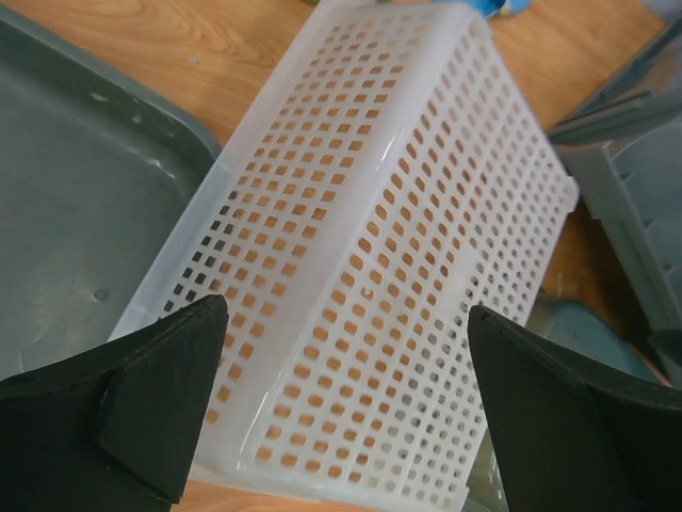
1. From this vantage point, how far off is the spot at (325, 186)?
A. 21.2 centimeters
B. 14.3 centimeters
A.
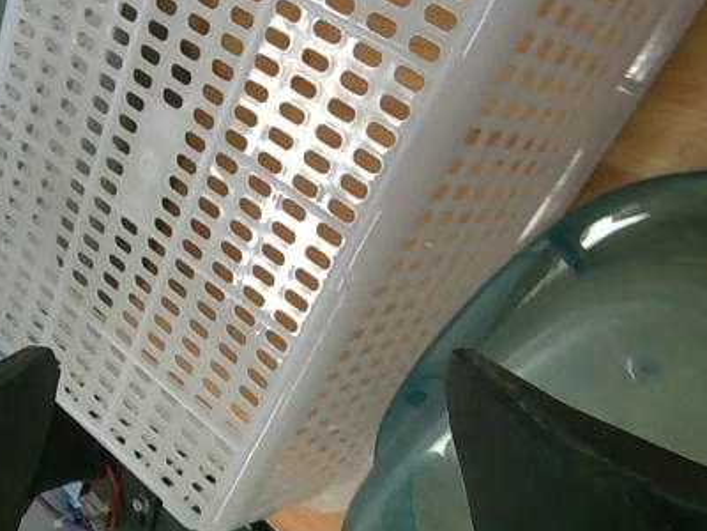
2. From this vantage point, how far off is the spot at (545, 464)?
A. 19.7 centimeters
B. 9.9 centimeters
B.
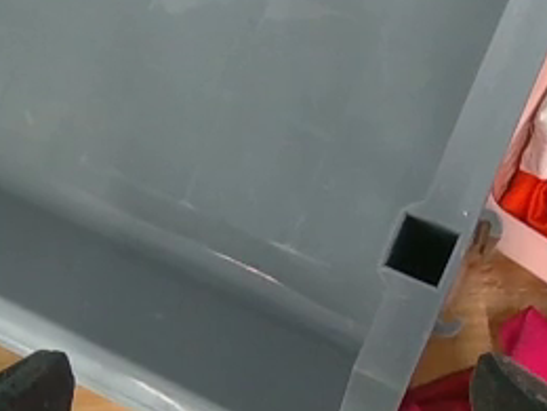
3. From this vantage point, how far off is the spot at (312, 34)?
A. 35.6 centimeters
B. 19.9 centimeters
A.
